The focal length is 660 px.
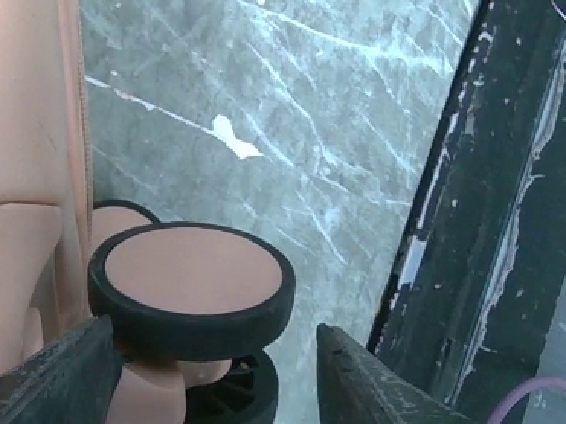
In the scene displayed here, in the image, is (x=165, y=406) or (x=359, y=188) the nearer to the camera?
(x=165, y=406)

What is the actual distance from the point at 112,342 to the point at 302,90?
0.27 m

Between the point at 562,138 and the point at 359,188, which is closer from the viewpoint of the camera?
the point at 359,188

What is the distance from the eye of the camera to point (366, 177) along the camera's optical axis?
1.324ft

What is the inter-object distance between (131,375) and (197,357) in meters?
0.02

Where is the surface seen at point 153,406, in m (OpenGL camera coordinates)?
(-0.032, -0.047, -0.155)

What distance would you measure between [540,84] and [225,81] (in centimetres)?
21.9

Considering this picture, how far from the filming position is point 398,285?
1.337 ft

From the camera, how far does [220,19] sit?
0.37 meters

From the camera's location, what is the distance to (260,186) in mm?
377

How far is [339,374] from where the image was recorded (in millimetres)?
114

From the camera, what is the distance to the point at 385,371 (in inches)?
4.41

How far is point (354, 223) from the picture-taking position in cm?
39.9

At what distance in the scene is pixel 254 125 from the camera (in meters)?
0.38

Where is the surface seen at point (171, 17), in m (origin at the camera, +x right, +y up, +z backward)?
(-0.061, 0.106, -0.363)

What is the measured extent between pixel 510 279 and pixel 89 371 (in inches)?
14.14

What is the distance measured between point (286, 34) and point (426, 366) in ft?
0.72

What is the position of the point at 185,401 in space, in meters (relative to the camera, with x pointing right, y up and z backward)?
(-0.026, -0.051, -0.172)

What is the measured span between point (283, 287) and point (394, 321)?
25.2 centimetres

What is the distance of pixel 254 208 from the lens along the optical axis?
375 mm

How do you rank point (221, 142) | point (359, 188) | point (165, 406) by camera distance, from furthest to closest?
point (359, 188) > point (221, 142) > point (165, 406)

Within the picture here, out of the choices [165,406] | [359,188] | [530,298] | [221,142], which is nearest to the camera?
[165,406]

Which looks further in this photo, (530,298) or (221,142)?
(530,298)
